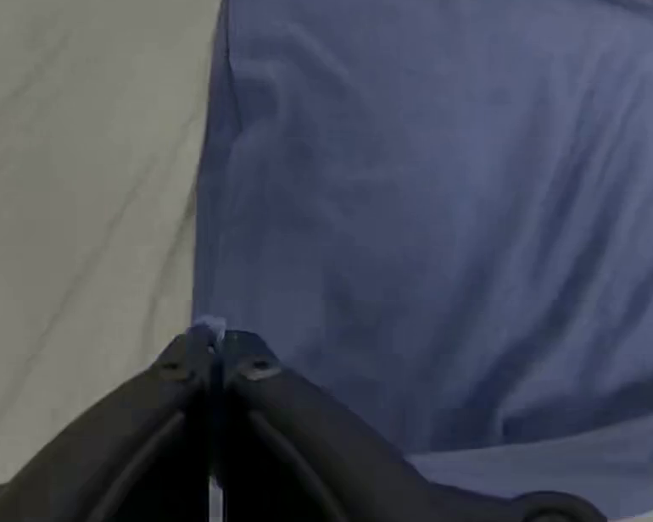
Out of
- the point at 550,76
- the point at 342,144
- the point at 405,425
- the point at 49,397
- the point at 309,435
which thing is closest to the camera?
the point at 309,435

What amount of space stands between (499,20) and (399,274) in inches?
8.74

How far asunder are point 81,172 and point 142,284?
2.65 inches

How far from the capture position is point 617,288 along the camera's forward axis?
0.266 m

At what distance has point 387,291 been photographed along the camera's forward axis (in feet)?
0.768

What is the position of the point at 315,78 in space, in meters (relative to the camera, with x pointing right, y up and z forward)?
(-0.004, 0.104, 0.264)

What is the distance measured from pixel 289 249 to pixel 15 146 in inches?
6.08

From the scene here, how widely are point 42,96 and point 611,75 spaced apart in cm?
41.3

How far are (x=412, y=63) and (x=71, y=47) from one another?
0.698ft

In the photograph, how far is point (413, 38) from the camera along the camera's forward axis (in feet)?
0.965

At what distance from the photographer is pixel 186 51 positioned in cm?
25.2

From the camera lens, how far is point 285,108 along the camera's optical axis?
0.253m

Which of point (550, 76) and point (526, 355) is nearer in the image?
point (526, 355)

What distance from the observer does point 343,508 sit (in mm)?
66

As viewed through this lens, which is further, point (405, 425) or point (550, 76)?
point (550, 76)

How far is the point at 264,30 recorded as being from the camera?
26.8 centimetres

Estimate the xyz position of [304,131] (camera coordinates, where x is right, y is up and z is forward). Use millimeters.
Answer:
(-11, 68, 251)

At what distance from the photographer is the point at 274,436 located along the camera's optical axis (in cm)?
8.1

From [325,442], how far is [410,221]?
0.603 feet

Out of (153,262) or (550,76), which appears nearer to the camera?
(153,262)

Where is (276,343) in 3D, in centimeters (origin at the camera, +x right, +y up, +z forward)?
(-2.1, -3.7, 21.5)

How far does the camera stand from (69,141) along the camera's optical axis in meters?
0.219

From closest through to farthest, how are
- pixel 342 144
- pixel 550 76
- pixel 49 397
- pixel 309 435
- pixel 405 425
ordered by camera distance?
1. pixel 309 435
2. pixel 49 397
3. pixel 405 425
4. pixel 342 144
5. pixel 550 76
